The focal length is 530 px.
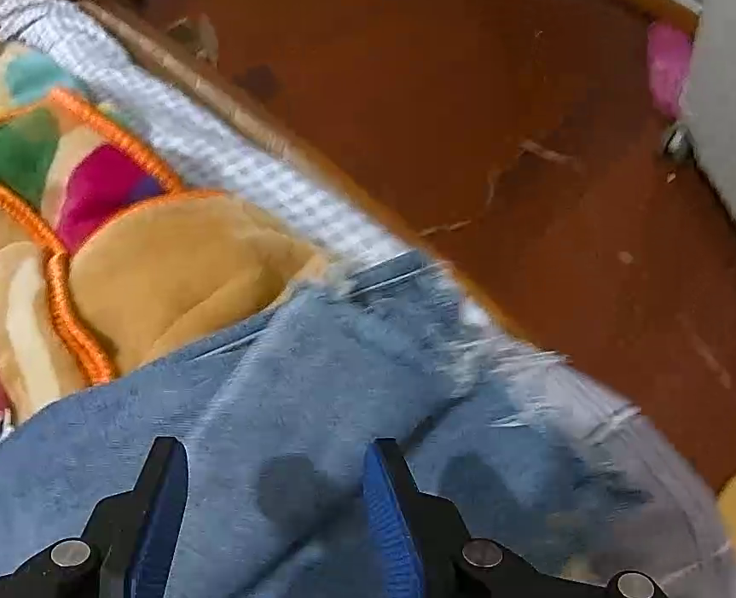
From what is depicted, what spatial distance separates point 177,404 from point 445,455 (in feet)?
0.297

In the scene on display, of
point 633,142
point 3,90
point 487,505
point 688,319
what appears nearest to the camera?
point 487,505

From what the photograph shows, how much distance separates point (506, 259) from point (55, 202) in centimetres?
63.0

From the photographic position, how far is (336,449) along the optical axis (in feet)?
0.525

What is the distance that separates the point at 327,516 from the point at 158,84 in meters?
0.445

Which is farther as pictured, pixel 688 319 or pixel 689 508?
pixel 688 319

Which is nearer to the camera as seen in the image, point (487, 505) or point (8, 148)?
point (487, 505)

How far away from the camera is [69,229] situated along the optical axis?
25.8cm

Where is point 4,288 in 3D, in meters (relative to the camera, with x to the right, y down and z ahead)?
(-0.185, -0.007, 0.224)

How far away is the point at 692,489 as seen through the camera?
0.621 ft

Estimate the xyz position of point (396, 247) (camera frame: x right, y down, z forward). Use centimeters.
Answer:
(1.8, -3.2, 33.2)

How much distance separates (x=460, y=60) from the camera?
935 mm

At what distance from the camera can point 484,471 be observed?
0.524 ft

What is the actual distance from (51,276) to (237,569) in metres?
0.175

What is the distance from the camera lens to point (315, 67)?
1013mm

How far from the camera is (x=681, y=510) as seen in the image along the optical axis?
18.5 cm

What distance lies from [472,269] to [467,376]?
1.982 ft

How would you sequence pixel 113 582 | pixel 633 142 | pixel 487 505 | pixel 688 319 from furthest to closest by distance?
pixel 633 142
pixel 688 319
pixel 487 505
pixel 113 582

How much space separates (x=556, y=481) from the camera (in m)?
0.153

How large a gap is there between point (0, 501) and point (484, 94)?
0.933 metres

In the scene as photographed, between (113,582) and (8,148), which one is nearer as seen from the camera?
(113,582)

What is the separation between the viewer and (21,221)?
0.870 ft

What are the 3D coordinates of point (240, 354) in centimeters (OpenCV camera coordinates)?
(-4.4, 1.9, 17.7)
